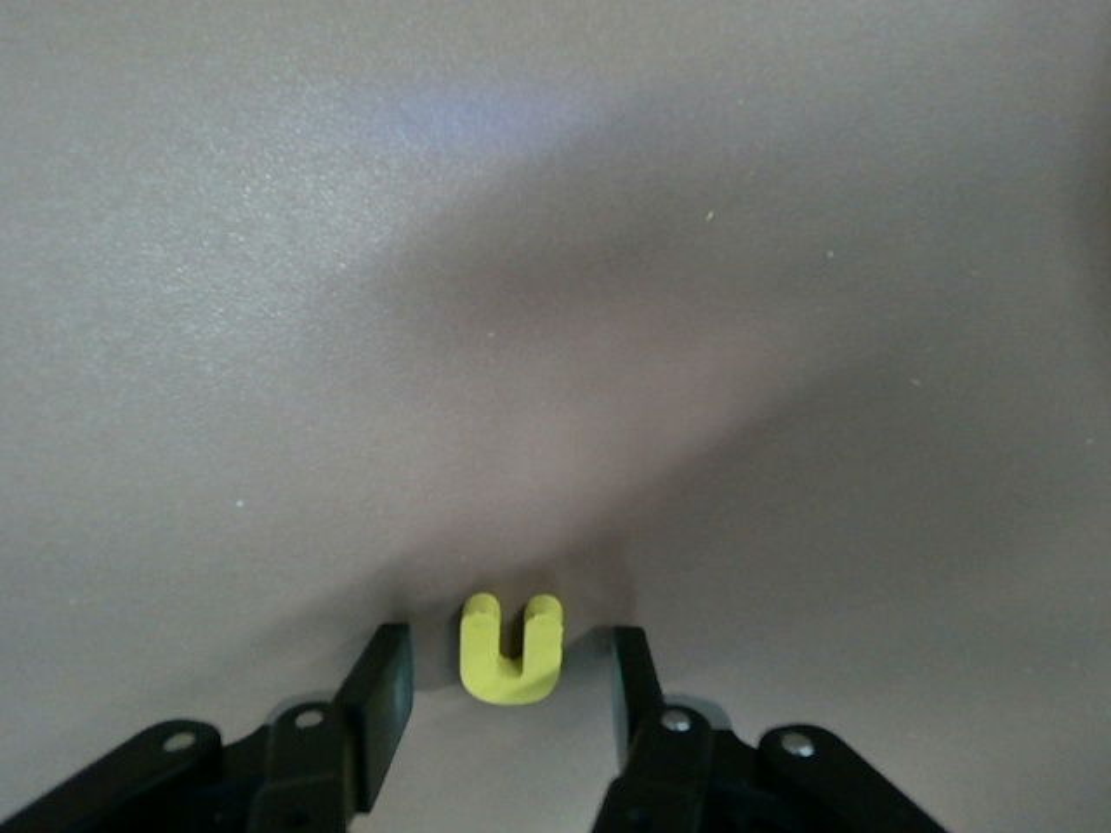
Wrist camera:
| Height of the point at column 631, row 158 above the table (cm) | 0.0 |
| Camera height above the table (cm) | 14.2 |
